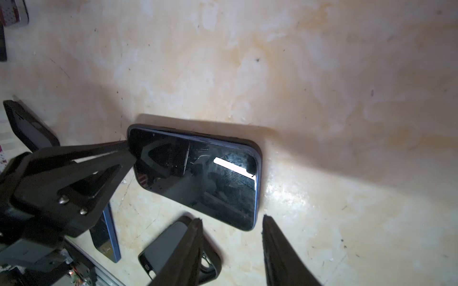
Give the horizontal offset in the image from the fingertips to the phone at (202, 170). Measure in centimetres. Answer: left 2.5 centimetres
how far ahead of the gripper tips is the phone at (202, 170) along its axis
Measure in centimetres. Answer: 5.8 centimetres
